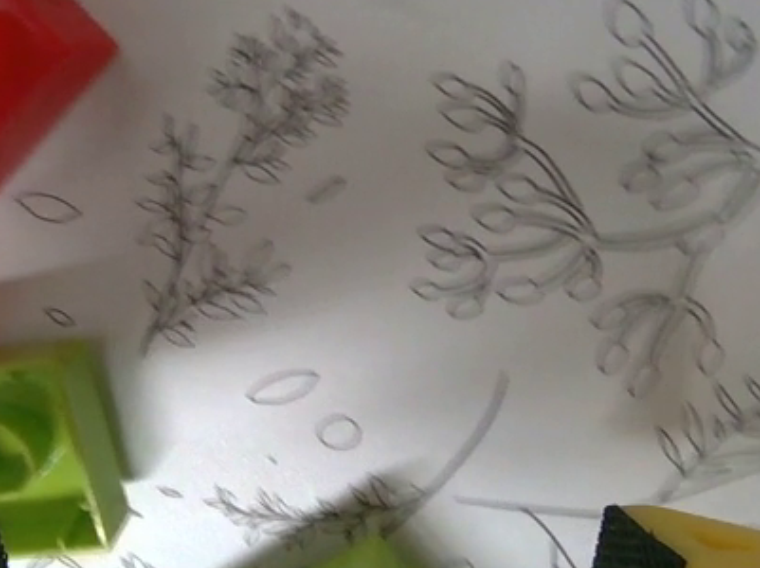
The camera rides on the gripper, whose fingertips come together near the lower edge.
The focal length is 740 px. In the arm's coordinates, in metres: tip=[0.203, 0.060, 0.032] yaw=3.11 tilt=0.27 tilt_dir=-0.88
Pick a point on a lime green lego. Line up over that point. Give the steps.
Lime green lego: pixel (2, 438)
Going straight down, the gripper lands at: (325, 453)
Error right in the image ≈ -0.050 m
Error up in the image ≈ 0.002 m
Image right, in the arm's axes = (cos(yaw), sin(yaw)) = (cos(3.11), sin(3.11)) = (-1.000, 0.032)
Image up, in the arm's axes = (-sin(yaw), cos(yaw)) = (-0.032, -1.000)
Move = error right × image right + error up × image up = -0.050 × (-1.000, 0.032) + 0.002 × (-0.032, -1.000) = (0.050, -0.004) m
New position = tip + move = (0.203, 0.060) + (0.050, -0.004) = (0.253, 0.056) m
Distance to move = √(0.050² + (-0.004)²) = 0.050 m
Lined up already (within 0.02 m)? 0.050 ≥ 0.02, so no
